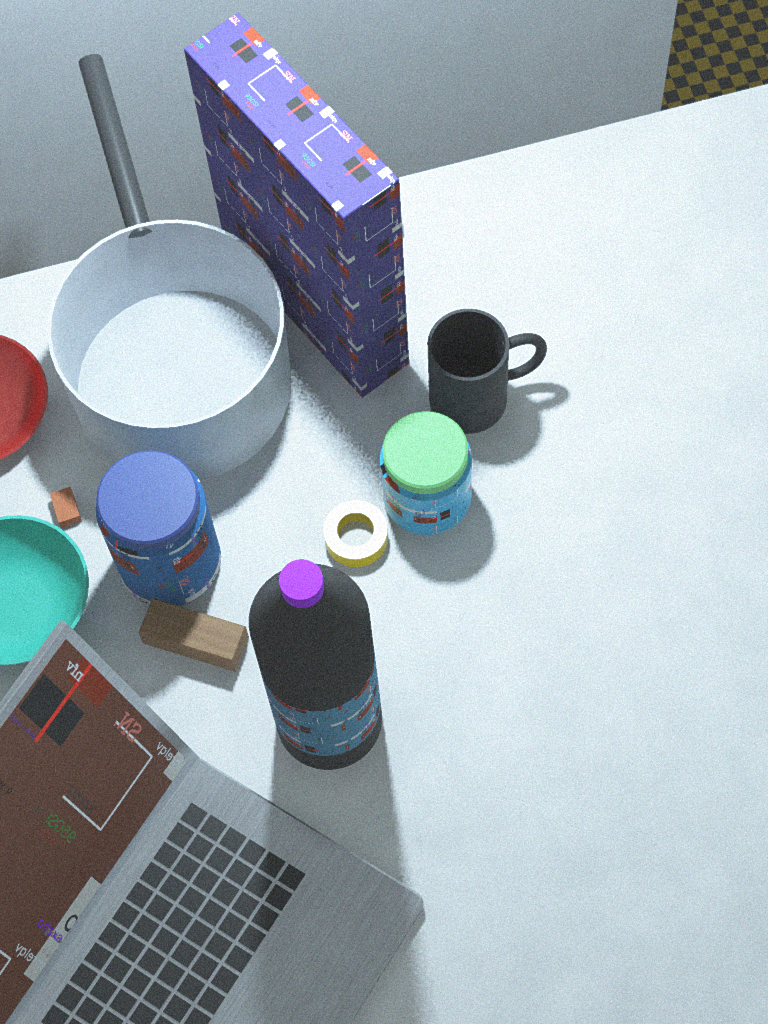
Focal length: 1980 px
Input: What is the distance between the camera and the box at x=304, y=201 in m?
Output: Approximately 1.54 meters.
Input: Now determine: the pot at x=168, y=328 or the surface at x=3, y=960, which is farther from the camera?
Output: The pot at x=168, y=328.
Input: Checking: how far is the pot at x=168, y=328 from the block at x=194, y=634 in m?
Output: Approximately 0.31 meters.
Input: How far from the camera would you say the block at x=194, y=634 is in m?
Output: Approximately 1.65 meters.
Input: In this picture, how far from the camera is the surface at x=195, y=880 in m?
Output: Approximately 1.58 meters.
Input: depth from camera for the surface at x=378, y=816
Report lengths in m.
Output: Approximately 1.61 meters.
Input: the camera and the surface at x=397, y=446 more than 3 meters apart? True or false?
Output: False.
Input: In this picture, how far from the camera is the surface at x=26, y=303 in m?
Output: Approximately 1.81 meters.
